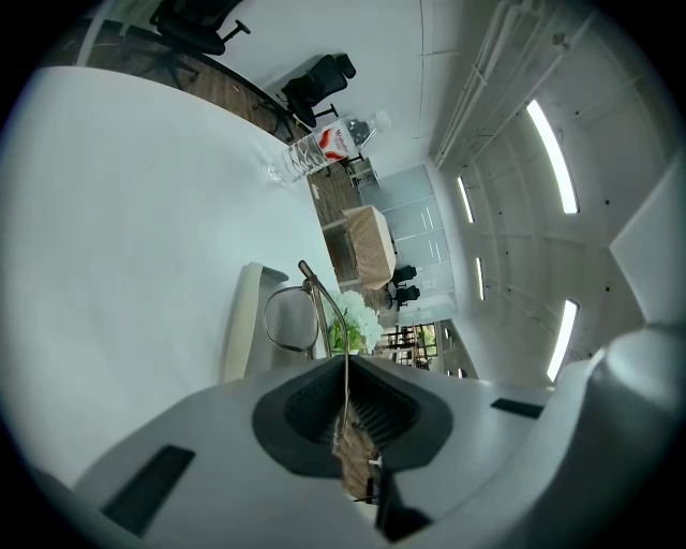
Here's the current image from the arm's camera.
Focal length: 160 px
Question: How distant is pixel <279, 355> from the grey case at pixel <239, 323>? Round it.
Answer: 3 inches

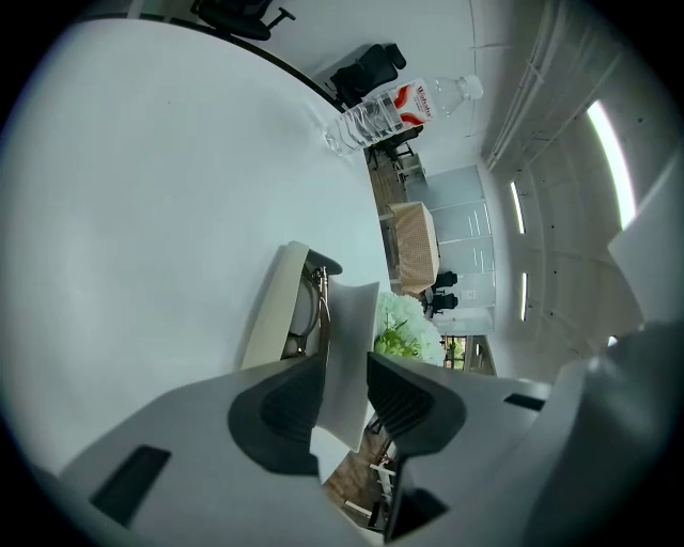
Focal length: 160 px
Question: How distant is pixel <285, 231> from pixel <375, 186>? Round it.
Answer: 109 inches

